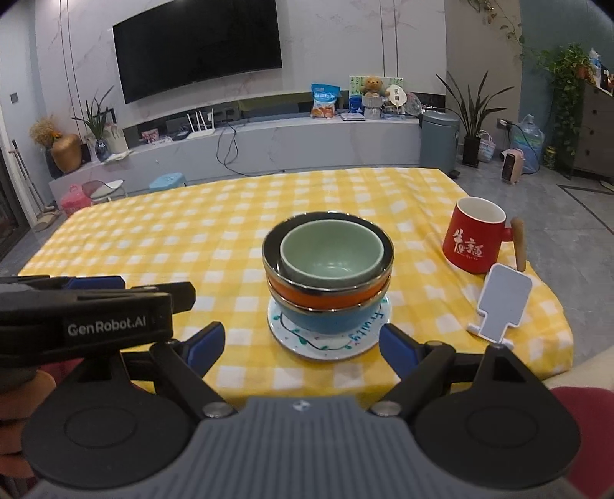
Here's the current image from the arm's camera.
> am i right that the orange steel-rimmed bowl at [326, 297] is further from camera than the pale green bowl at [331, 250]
no
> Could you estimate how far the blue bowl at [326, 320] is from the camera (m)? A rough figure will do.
approximately 0.25 m
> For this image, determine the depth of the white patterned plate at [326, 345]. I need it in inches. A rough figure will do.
approximately 11 in
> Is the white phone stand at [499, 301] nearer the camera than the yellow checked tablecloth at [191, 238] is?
yes
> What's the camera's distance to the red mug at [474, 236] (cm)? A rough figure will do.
approximately 34 cm
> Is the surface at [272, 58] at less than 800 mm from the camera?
no
